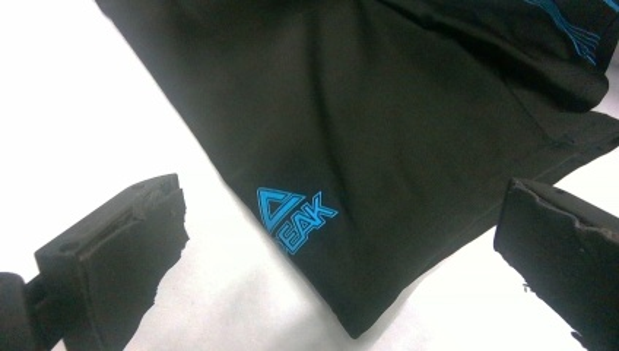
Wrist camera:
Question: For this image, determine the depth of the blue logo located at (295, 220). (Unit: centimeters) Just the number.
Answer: 13.1

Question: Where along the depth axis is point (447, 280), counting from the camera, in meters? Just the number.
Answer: 0.136

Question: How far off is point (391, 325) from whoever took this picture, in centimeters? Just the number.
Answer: 12.4

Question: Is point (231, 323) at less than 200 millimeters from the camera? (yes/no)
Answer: Yes

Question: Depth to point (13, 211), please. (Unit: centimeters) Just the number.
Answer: 12.6

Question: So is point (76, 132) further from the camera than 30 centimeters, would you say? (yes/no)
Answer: No

